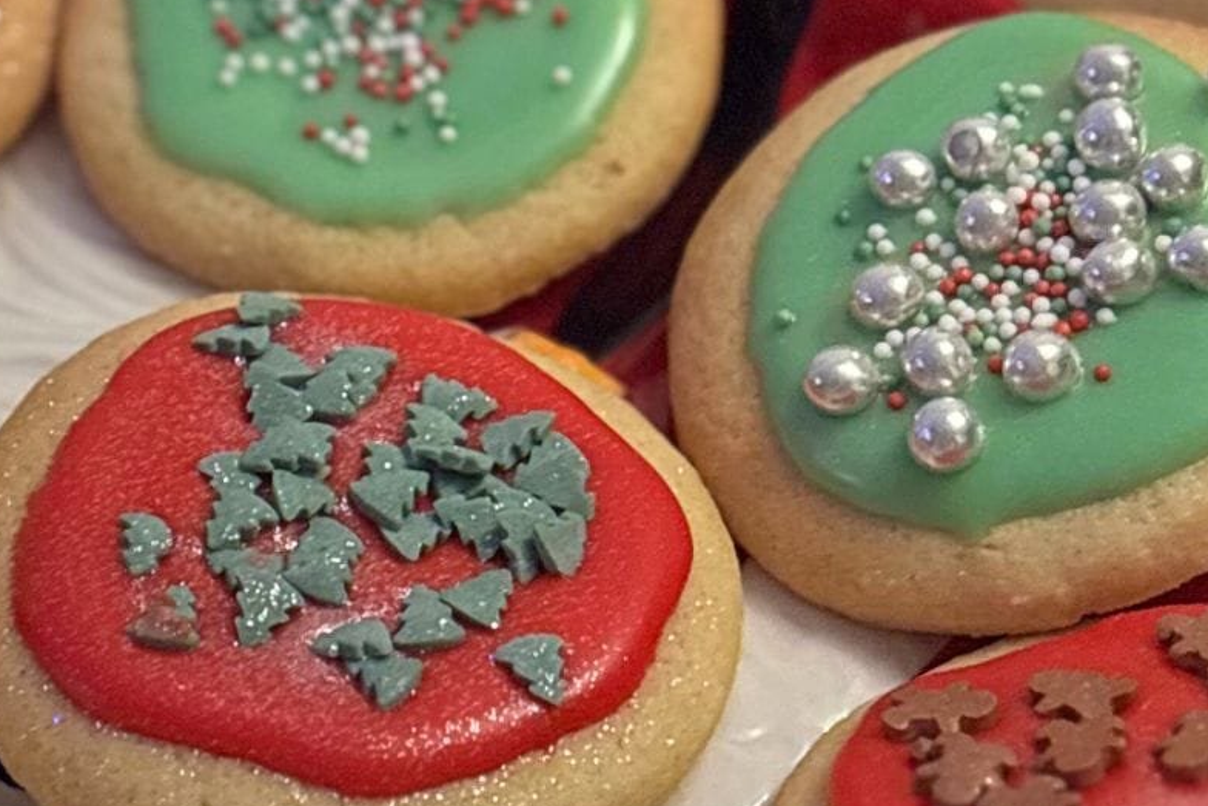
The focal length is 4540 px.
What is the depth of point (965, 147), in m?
0.408
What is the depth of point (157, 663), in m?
0.383
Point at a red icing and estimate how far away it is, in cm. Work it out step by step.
Position in the image: (285, 664)
Edge pixels: (20, 544), (677, 595)
Span in the image = sqrt((677 - 20)^2 + (595 - 544)^2) = 659 px
Actual span: about 5.6 cm
Distance from the camera = focal length * actual span / span in the image = 4540 * 5.6 / 659 = 38.6 cm
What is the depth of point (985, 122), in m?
0.411
